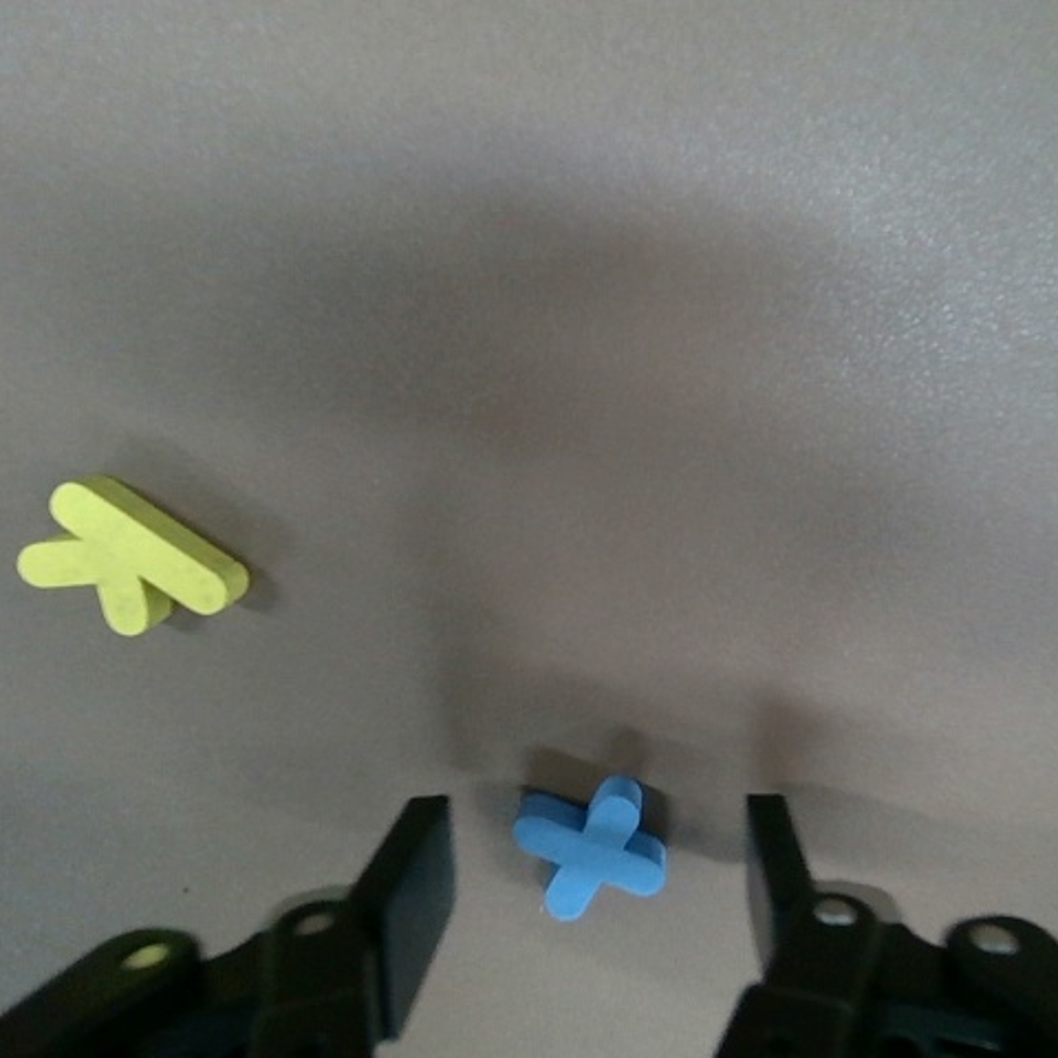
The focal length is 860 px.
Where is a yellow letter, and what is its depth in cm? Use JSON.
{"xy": [131, 558], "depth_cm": 14.5}
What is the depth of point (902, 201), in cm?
13.1
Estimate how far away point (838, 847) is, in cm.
16.2
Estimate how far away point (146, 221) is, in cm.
13.8
